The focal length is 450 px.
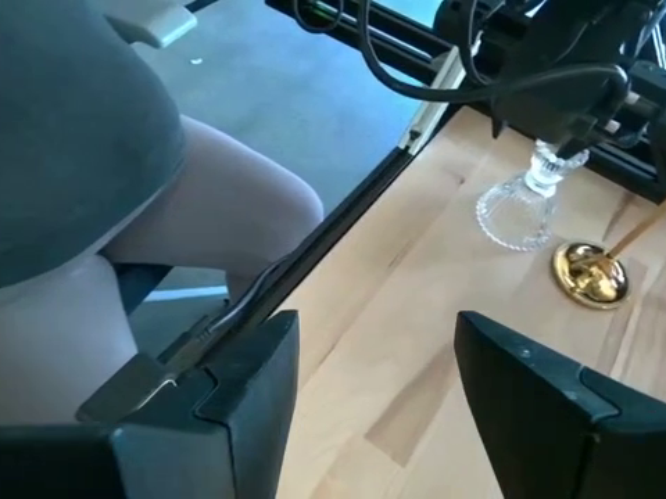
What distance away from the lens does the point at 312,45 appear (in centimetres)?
194.0

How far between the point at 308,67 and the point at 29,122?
1556mm

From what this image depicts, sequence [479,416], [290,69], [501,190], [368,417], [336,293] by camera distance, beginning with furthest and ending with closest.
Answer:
[290,69]
[501,190]
[336,293]
[368,417]
[479,416]

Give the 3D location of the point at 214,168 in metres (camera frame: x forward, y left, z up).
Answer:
(0.622, 0.163, 0.112)

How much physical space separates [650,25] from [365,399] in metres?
0.276

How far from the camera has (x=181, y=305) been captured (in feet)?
3.623

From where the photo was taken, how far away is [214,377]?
0.232 feet

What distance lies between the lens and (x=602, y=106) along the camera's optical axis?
0.768 feet

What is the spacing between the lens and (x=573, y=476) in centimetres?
6.1

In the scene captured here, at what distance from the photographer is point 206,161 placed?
62.1 cm

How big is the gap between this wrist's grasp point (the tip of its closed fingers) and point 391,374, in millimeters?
218

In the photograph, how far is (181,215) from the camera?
23.80 inches

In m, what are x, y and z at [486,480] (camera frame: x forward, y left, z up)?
(0.281, -0.097, -0.147)

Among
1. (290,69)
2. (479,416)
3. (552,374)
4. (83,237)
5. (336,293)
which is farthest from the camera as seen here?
(290,69)

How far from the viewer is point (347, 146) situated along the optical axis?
159.5 centimetres

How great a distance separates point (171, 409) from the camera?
0.061m

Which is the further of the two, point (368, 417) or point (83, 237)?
point (83, 237)

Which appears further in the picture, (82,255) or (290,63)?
(290,63)

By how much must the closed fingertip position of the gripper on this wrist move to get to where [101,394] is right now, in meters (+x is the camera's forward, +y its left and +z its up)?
(0.128, 0.134, -0.057)

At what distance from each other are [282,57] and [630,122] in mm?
1799

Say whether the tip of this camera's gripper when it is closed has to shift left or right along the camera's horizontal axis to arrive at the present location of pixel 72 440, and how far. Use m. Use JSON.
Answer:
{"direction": "left", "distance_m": 0.033}

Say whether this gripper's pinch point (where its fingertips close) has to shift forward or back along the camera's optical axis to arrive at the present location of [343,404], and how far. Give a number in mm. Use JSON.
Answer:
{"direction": "forward", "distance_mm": 190}

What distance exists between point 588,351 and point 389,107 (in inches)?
60.42

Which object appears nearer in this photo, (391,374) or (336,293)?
(391,374)

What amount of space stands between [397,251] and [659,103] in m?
0.201

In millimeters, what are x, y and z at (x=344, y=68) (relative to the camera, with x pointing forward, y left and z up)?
(1859, -49, 751)

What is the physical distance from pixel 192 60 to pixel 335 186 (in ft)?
2.826
